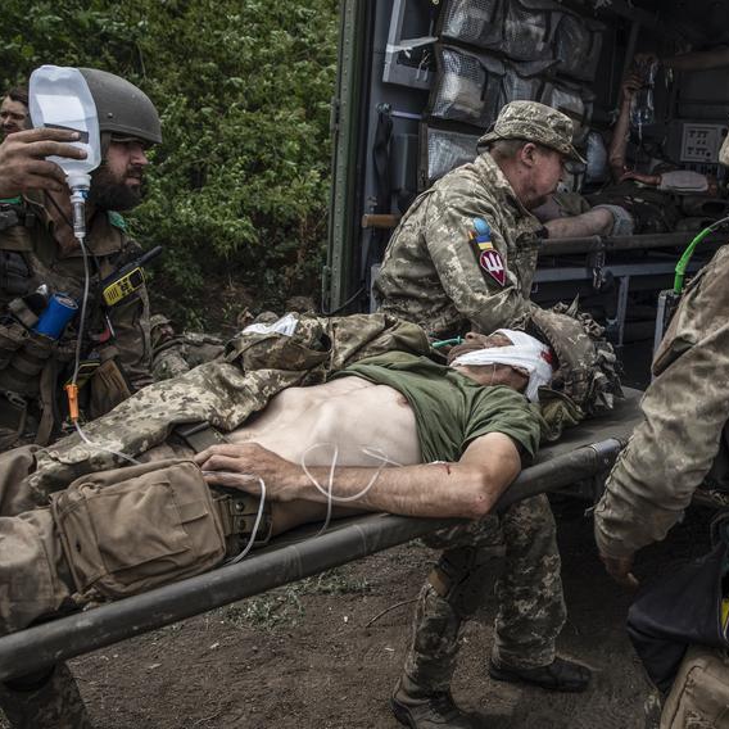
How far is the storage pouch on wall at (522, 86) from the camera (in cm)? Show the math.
Edge pixels: (501, 84), (544, 84)
Physical size: about 24.4 cm
Size in the image = 544 - 501 = 43 px
Focal length: about 900 px
Depth = focal length * physical size / size in the image = 900 * 24.4 / 43 = 510.7 cm
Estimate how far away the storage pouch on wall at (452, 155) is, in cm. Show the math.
Edge pixels: (428, 125), (428, 183)
Physical size: about 28.1 cm
Size in the image = 183 - 125 = 58 px
Depth = focal length * physical size / size in the image = 900 * 28.1 / 58 = 436.0 cm
